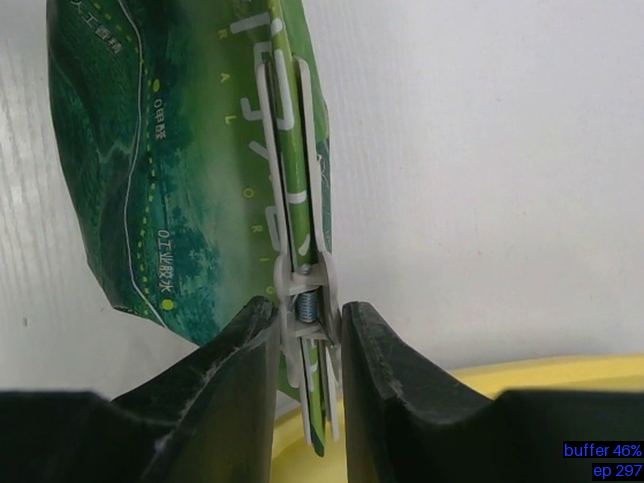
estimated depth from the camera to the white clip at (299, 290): 15.2 centimeters
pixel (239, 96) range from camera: 16.4 centimeters
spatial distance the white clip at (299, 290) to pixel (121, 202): 8.9 centimeters
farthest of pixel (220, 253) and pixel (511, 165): pixel (511, 165)
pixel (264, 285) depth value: 19.1 centimeters
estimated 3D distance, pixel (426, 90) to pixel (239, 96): 21.7 centimeters
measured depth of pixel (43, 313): 28.1 centimeters
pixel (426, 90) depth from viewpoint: 34.8 centimeters
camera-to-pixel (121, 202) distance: 19.5 centimeters
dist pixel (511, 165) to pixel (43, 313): 32.8 centimeters
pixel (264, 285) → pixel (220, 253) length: 2.0 centimeters
